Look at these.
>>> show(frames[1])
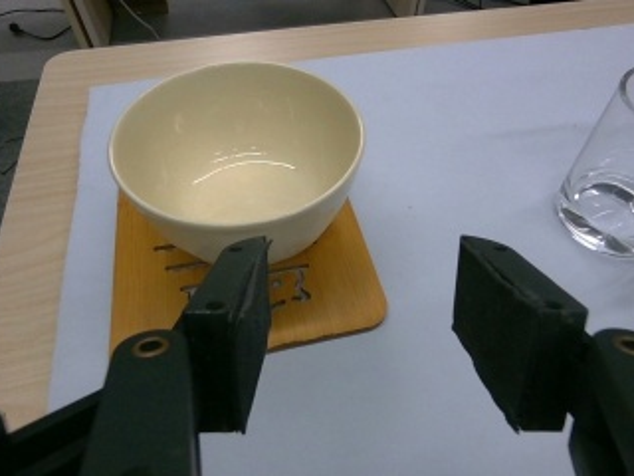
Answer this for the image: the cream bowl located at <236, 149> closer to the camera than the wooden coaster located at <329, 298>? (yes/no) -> no
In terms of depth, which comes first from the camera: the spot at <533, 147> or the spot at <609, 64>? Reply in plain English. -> The nearer to the camera, of the spot at <533, 147> and the spot at <609, 64>, is the spot at <533, 147>.
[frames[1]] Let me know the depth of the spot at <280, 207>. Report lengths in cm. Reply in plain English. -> The distance from the camera to the spot at <280, 207> is 25.1 cm.
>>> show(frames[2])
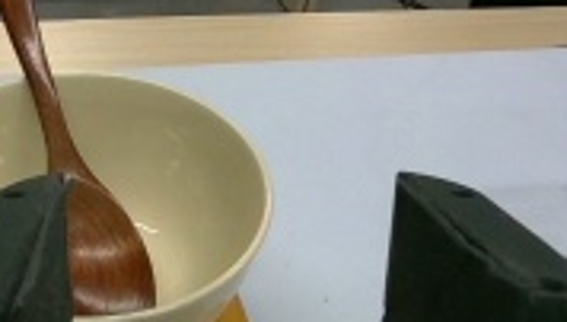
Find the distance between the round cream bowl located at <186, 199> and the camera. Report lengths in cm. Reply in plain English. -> Relative to the camera, the round cream bowl located at <186, 199> sits at a depth of 26.9 cm.
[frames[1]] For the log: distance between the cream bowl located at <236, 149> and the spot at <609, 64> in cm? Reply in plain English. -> Going straight from the cream bowl located at <236, 149> to the spot at <609, 64> covers 34.5 cm.
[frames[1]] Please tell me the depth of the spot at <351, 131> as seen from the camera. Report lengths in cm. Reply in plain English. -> The distance between the camera and the spot at <351, 131> comes out to 22.0 cm.
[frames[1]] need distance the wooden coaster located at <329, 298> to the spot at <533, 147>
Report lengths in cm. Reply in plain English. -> Going straight from the wooden coaster located at <329, 298> to the spot at <533, 147> covers 19.6 cm.
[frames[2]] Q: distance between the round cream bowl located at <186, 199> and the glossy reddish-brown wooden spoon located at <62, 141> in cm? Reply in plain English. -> The round cream bowl located at <186, 199> and the glossy reddish-brown wooden spoon located at <62, 141> sit about 5.4 cm from each other.
